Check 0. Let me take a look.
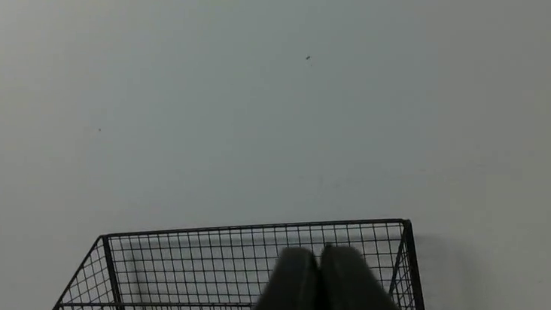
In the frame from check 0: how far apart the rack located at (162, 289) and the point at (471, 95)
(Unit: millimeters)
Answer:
379 millimeters
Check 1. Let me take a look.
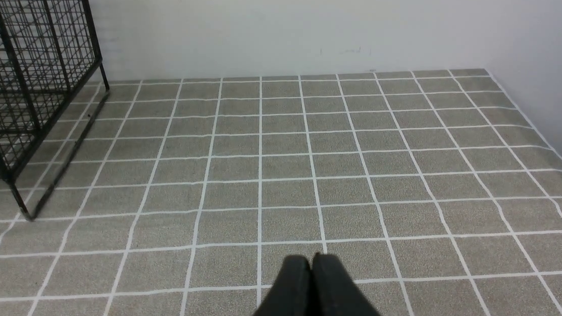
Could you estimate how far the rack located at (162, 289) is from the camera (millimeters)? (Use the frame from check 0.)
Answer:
718 millimeters
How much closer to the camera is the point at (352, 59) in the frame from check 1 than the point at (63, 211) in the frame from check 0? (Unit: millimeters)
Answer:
181 millimeters
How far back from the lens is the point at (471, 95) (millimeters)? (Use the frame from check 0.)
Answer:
524 millimeters
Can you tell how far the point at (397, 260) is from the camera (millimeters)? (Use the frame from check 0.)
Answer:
568 millimeters
